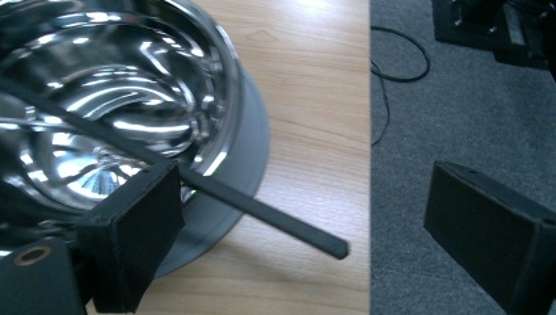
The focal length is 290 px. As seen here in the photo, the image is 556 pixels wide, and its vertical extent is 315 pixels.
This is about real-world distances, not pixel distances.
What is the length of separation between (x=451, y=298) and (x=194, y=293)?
84.2 cm

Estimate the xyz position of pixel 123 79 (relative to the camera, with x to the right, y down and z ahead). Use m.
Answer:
(-0.088, -0.045, 0.163)

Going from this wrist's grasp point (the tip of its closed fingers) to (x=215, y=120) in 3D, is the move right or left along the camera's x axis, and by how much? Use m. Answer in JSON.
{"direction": "left", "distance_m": 0.036}

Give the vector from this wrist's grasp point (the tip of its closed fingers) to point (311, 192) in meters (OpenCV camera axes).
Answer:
(0.010, 0.013, 0.047)

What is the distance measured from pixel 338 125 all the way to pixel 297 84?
39mm

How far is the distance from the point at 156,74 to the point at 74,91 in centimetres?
4.6

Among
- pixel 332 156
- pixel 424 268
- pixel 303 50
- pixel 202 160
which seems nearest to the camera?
pixel 202 160

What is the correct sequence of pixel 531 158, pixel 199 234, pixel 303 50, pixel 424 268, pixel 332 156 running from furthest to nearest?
pixel 531 158
pixel 424 268
pixel 303 50
pixel 332 156
pixel 199 234

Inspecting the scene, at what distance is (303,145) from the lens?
171mm

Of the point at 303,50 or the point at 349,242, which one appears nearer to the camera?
the point at 349,242

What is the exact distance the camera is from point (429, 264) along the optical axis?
0.77 meters

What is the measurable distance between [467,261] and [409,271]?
798mm

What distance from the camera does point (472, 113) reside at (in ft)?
3.22

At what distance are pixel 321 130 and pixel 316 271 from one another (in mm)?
81

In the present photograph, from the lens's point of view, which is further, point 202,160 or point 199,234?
point 199,234

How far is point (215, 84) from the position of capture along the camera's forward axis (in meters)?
0.14

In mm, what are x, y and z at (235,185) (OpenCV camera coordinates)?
(-23, 15, 154)

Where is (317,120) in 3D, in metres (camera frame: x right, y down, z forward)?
(0.025, -0.023, 0.179)

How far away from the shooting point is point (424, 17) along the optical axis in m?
1.15

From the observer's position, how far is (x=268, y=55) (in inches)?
7.73

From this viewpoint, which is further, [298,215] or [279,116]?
[279,116]

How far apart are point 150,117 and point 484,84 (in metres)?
1.24

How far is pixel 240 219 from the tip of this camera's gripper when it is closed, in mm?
54

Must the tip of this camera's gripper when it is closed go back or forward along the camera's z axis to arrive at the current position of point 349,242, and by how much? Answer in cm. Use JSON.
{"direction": "forward", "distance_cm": 3.8}

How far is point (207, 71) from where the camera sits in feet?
0.47

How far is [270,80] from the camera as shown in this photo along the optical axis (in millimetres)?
188

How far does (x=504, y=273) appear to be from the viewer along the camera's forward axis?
6.7cm
